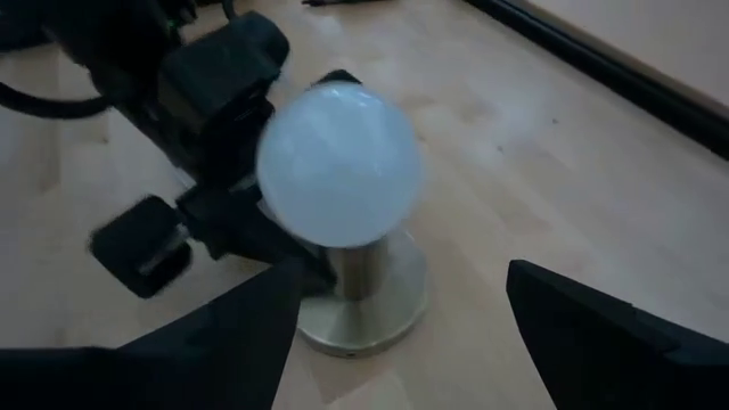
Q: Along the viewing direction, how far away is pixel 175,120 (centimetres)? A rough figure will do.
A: Its depth is about 18 centimetres.
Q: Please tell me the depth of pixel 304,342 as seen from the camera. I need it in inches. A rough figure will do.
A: 9 inches.
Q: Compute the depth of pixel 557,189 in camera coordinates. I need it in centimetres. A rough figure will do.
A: Maybe 31 centimetres.
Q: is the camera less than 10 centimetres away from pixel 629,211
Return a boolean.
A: false
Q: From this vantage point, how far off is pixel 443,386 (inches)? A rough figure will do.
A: It's about 8 inches away.
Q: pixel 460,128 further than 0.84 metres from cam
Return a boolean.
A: false
